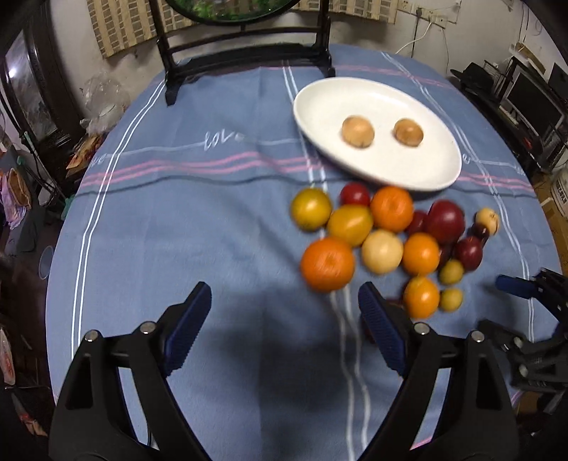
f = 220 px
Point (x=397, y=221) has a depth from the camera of 7.2 inches.
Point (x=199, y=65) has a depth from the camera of 14.0 inches.
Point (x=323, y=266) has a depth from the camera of 6.3 inches.
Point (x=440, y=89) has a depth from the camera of 14.2 inches.
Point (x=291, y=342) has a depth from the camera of 6.2 inches.
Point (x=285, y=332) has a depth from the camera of 6.4 inches.
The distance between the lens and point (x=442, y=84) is 15.0 inches.
